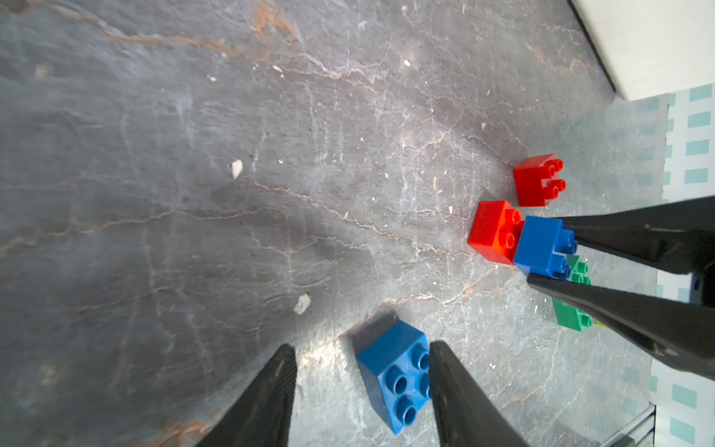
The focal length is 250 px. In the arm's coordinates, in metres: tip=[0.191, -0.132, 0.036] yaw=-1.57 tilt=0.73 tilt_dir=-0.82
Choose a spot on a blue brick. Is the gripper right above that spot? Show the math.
Blue brick: at (393, 362)
Where the gripper would land: (329, 331)
Error right in the picture ≈ 0.024 m
Error up in the picture ≈ -0.012 m
Picture right, in the arm's axes = (cos(yaw), sin(yaw)) = (cos(-1.57), sin(-1.57)) = (0.001, -1.000)
Picture up, in the arm's axes = (-sin(yaw), cos(yaw)) = (1.000, 0.001)
Move = error right × picture right + error up × picture up = 0.024 × (0.001, -1.000) + (-0.012) × (1.000, 0.001) = (-0.012, -0.024) m
Goal = tip + move = (0.191, -0.132) + (-0.012, -0.024) = (0.179, -0.156) m
Length of the move = √((-0.012)² + (-0.024)²) = 0.027 m
Lined up (within 0.02 m)? 0.027 ≥ 0.02, so no
